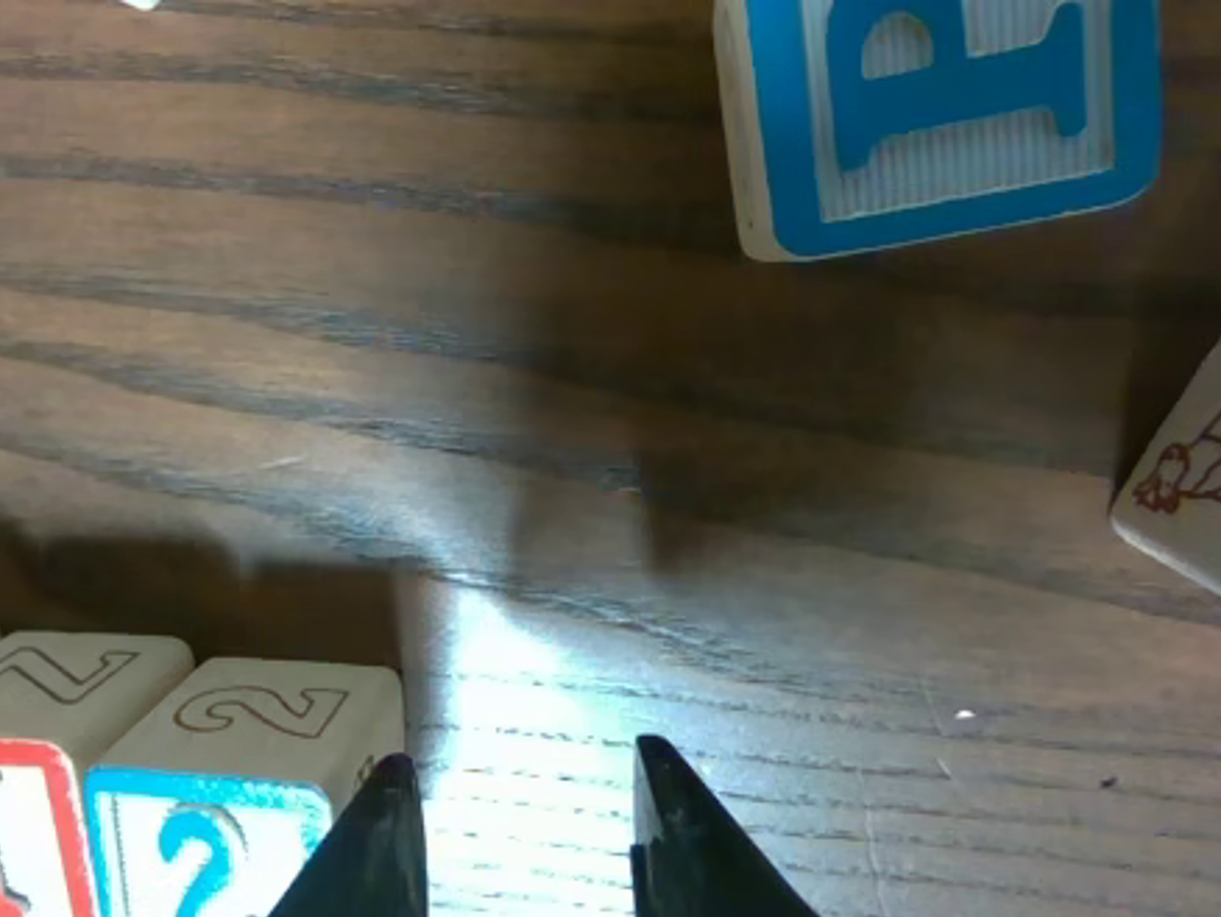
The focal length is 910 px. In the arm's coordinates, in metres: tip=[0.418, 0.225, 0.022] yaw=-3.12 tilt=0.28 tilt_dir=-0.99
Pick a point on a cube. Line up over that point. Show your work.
Cube: pixel (224, 781)
Where the gripper would land: (532, 711)
Gap right in the picture ≈ -0.030 m
Gap up in the picture ≈ 0.003 m
Picture right, in the arm's axes = (cos(yaw), sin(yaw)) = (cos(-3.12), sin(-3.12)) = (-1.000, -0.022)
Picture up, in the arm's axes = (-sin(yaw), cos(yaw)) = (0.022, -1.000)
Move = gap right · picture right + gap up · picture up = -0.030 · (-1.000, -0.022) + 0.003 · (0.022, -1.000) = (0.030, -0.002) m
Target = tip + move = (0.418, 0.225) + (0.030, -0.002) = (0.448, 0.223) m
Length of the move = √(0.030² + (-0.002)²) = 0.030 m
Lined up already (within 0.02 m)? 0.030 ≥ 0.02, so no
